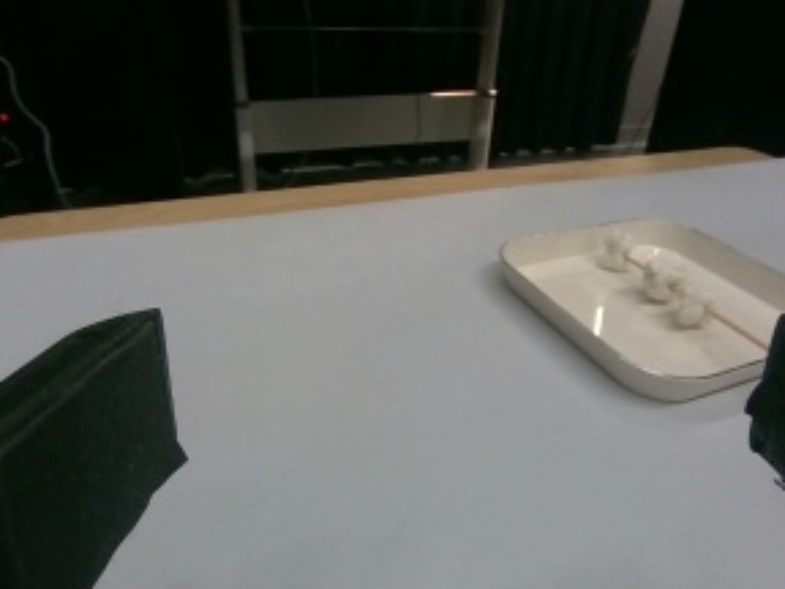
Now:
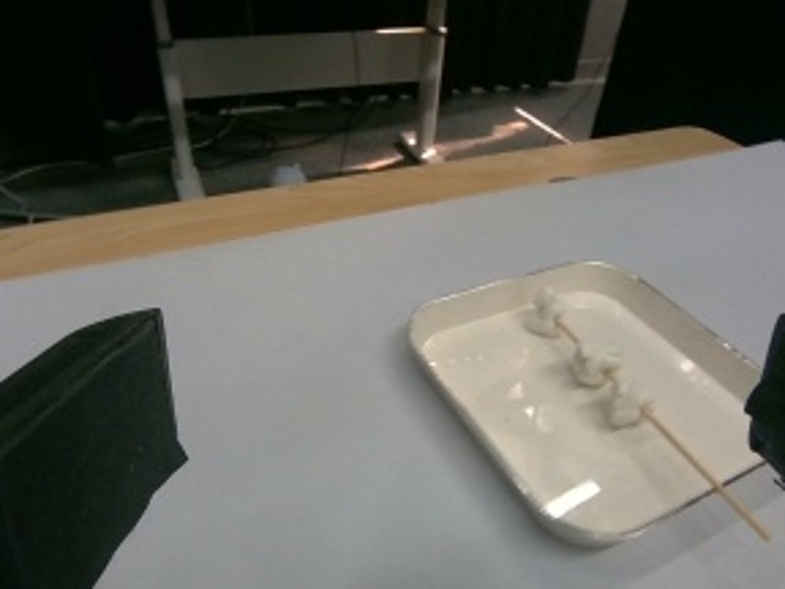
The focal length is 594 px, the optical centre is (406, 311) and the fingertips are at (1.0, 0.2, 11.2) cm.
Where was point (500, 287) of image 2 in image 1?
[576, 233]
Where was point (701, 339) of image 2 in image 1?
[754, 272]
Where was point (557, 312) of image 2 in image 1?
[626, 248]
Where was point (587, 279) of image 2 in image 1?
[649, 232]
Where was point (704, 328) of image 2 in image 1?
[756, 263]
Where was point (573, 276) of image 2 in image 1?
[637, 229]
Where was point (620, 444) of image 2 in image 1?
[687, 339]
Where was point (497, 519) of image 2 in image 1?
[587, 382]
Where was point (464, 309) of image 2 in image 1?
[548, 247]
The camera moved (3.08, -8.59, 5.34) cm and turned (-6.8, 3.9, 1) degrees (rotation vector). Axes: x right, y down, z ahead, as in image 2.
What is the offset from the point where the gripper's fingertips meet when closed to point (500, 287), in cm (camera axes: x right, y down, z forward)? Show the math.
In image 1: (576, 233)
Lens distortion: small
With the camera's turn undone = (576, 233) rotated by (6.8, -3.9, -1) degrees = (534, 159)
Disparity in y = 159 - 287 = -128 px
Pixels from centre = 159 - 311 = -152 px
Depth = (focal length * move down - pixels from centre * move ahead) / disparity = (594 * (-8.59) - (-152) * 5.34) / (-128) = (-5102.46 - (-811.68)) / (-128) = -4290.78 / (-128) = 33.5 cm
Right of the camera = (x - centre x) * depth / focal length = (500 - 406) * 33.5 / 594 = 5.3 cm
Down from the camera = (y - centre y) * depth / focal length = (287 - 311) * 33.5 / 594 = -1.4 cm
Offset = (right, down, depth) - fingertips = (5.3, -1.4, 33.5) - (1.0, 0.2, 11.2) = (4.3, -1.6, 22.3) cm
Would closing now pinch that exact spot? no
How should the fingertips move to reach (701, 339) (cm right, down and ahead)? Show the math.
In image 1: (754, 272)
Lens distortion: small
With the camera's turn undone = (754, 272) rotated by (6.8, -3.9, -1) degrees = (705, 197)
Disparity in y = 197 - 339 = -142 px
Pixels from centre = 197 - 311 = -114 px
Depth = (focal length * move down - pixels from centre * move ahead) / disparity = (594 * (-8.59) - (-114) * 5.34) / (-142) = (-5102.46 - (-608.76)) / (-142) = -4493.7 / (-142) = 31.6 cm
Right of the camera = (x - centre x) * depth / focal length = (701 - 406) * 31.6 / 594 = 15.7 cm
Down from the camera = (y - centre y) * depth / focal length = (339 - 311) * 31.6 / 594 = 1.5 cm
Offset = (right, down, depth) - fingertips = (15.7, 1.5, 31.6) - (1.0, 0.2, 11.2) = (14.7, 1.3, 20.4) cm
Would closing now pinch that exact spot? no
